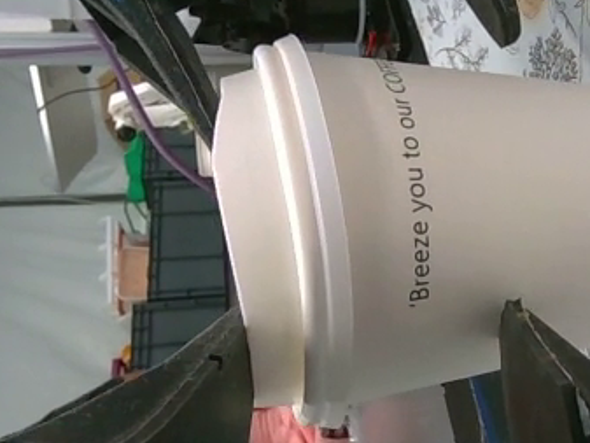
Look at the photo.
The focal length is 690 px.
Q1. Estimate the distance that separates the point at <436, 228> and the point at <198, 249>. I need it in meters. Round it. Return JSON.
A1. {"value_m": 2.7}

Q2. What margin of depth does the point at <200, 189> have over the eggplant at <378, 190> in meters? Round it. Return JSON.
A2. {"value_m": null}

